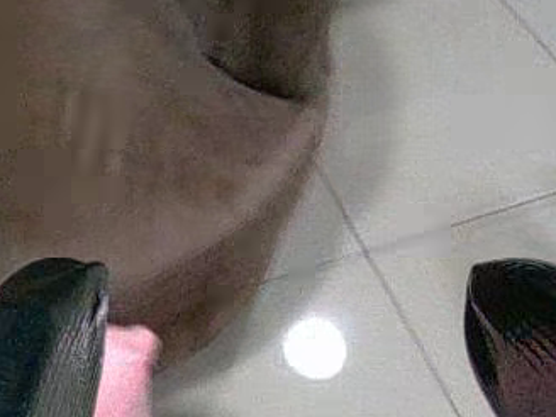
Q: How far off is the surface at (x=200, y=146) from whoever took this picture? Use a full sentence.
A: Along the camera's viewing axis, the surface at (x=200, y=146) is 60.8cm out.
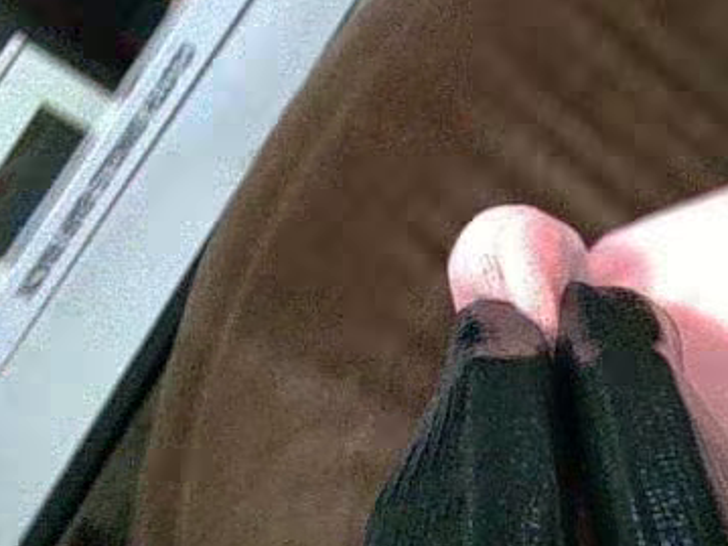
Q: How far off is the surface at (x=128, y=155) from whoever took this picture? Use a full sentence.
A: Along the camera's viewing axis, the surface at (x=128, y=155) is 97.7cm out.
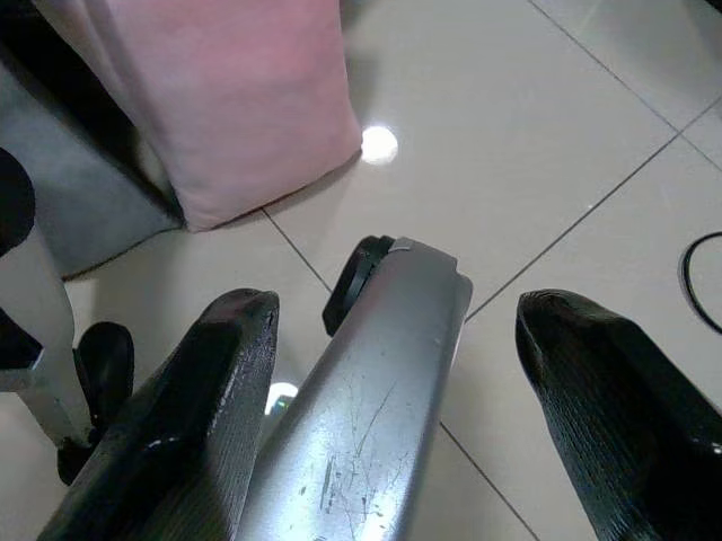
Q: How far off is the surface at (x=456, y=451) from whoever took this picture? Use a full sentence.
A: Along the camera's viewing axis, the surface at (x=456, y=451) is 56.1cm out.
